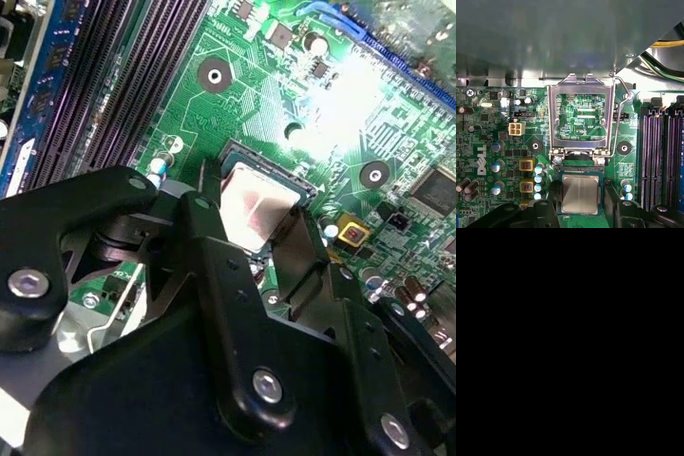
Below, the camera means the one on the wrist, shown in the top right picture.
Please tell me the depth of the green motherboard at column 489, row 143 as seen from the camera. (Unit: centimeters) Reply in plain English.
The z-distance from the camera to the green motherboard at column 489, row 143 is 16.1 centimeters.
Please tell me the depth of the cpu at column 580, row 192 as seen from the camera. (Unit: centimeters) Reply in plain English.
The z-distance from the camera to the cpu at column 580, row 192 is 15.1 centimeters.
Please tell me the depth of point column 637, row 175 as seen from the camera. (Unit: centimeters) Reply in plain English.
The z-distance from the camera to point column 637, row 175 is 15.9 centimeters.
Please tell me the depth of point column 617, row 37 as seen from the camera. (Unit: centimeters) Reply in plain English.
The z-distance from the camera to point column 617, row 37 is 6.9 centimeters.
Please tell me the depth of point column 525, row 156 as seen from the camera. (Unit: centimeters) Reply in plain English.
The z-distance from the camera to point column 525, row 156 is 16.1 centimeters.
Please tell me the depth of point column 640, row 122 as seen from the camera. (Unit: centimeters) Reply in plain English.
The z-distance from the camera to point column 640, row 122 is 15.8 centimeters.
